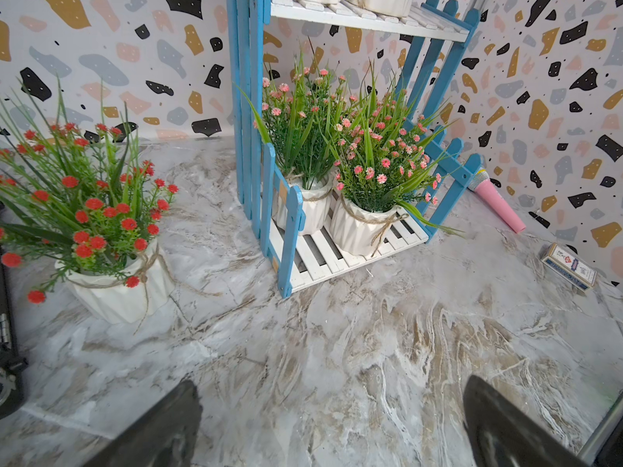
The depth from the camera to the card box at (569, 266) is 47.2 centimetres.
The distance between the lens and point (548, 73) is 55.3 centimetres.
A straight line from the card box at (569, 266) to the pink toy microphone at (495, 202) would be 17.9 centimetres long.
